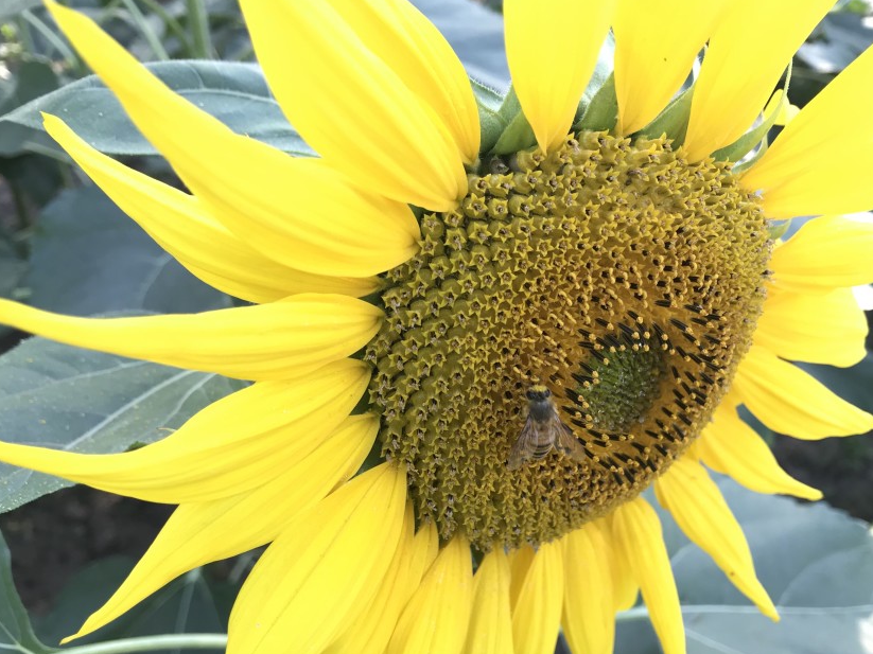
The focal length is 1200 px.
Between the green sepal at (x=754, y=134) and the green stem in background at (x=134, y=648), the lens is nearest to the green sepal.
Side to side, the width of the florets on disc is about 8.9 cm.
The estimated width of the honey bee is 1.1 cm.
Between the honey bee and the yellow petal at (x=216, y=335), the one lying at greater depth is the honey bee.
